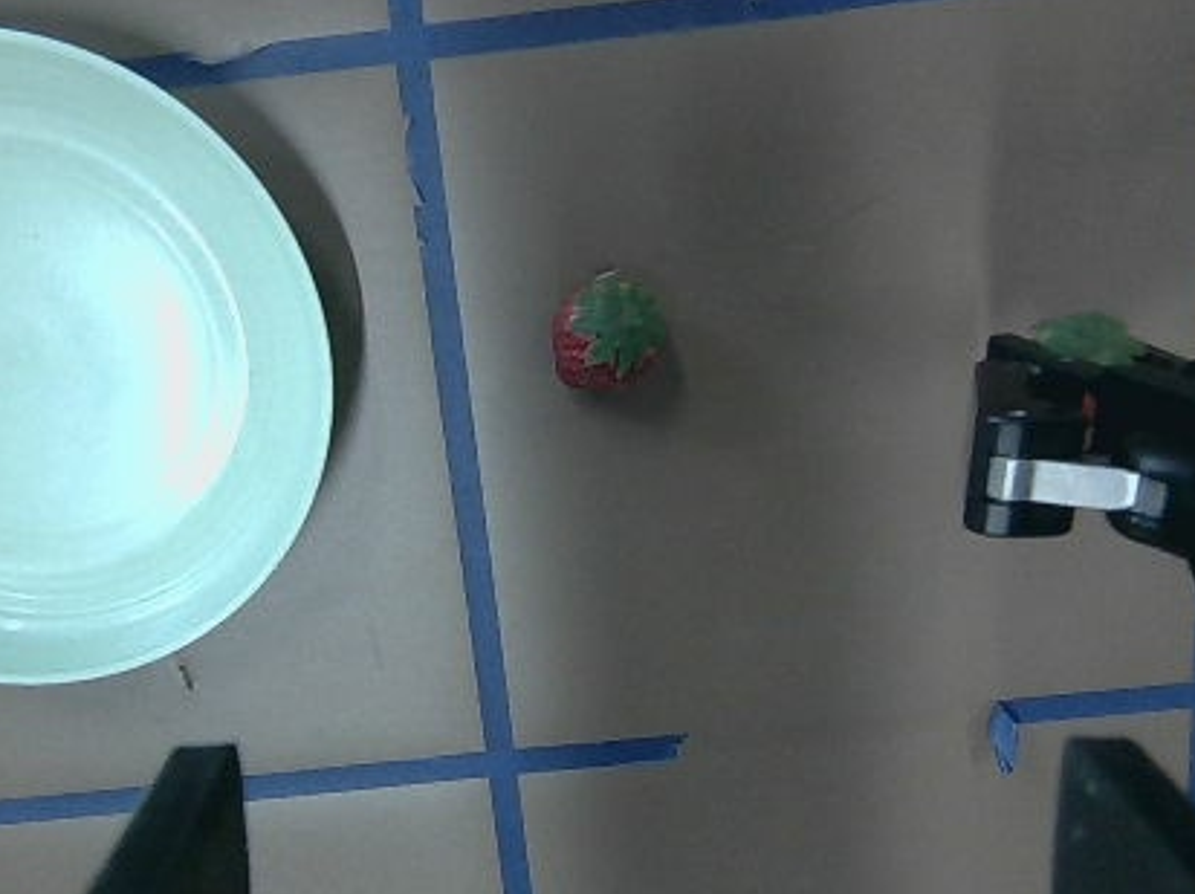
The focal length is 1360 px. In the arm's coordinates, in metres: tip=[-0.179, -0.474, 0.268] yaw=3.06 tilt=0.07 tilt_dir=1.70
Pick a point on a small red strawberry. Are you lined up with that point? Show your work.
Small red strawberry: pixel (606, 331)
Spot straight below the gripper: (596, 362)
Error right in the image ≈ 0.003 m
Error up in the image ≈ 0.008 m
Image right, in the arm's axes = (cos(yaw), sin(yaw)) = (cos(3.06), sin(3.06)) = (-0.997, 0.082)
Image up, in the arm's axes = (-sin(yaw), cos(yaw)) = (-0.082, -0.997)
Move = error right * image right + error up * image up = 0.003 * (-0.997, 0.082) + 0.008 * (-0.082, -0.997) = (-0.004, -0.008) m
New position = tip + move = (-0.179, -0.474) + (-0.004, -0.008) = (-0.183, -0.482) m
Distance to move = sqrt((-0.004)^2 + (-0.008)^2) = 0.009 m
Lined up (within 0.02 m)? 0.009 < 0.02, so yes
